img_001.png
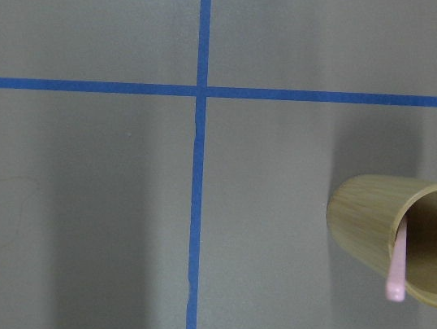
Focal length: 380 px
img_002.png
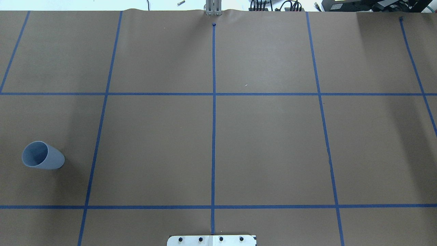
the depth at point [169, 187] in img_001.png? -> 35.6cm
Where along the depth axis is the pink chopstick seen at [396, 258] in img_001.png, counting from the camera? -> 20.0cm
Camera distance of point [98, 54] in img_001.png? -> 35.2cm
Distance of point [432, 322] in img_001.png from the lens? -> 36.7cm
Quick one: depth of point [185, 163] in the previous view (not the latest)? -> 35.7cm
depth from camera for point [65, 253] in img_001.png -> 35.3cm
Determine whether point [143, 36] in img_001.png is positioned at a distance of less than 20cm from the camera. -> no
